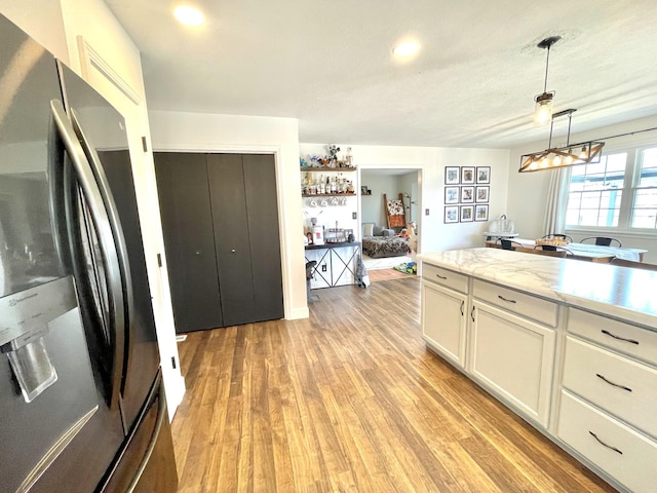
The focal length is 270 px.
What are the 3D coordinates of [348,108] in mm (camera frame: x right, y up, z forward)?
(209, 1438, 2818)

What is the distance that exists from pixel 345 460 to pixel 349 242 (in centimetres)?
319

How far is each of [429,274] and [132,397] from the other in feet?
6.99

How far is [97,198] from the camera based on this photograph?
26.9 inches

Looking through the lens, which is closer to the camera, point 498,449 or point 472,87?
point 498,449

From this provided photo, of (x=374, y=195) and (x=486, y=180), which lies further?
(x=374, y=195)

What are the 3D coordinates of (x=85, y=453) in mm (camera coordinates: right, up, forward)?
(-575, -490, 641)

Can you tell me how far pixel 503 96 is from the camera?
2684 millimetres

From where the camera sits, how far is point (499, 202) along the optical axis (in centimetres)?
553

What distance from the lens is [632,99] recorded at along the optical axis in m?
2.88

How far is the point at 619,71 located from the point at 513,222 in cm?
360

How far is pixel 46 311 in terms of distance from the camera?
533 millimetres

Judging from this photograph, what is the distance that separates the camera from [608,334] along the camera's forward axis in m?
1.19

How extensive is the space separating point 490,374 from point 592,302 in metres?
0.86

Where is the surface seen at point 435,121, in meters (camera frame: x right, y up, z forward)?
(1.35, 1.57, 3.41)

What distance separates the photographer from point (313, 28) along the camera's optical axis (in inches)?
61.4

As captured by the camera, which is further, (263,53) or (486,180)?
(486,180)

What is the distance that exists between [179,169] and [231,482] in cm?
266

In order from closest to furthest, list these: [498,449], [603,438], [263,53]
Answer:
[603,438]
[498,449]
[263,53]

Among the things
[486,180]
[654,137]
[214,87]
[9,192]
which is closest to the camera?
[9,192]

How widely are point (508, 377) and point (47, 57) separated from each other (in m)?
2.40

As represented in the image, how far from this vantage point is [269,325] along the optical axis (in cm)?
318

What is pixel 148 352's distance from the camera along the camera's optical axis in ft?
3.41
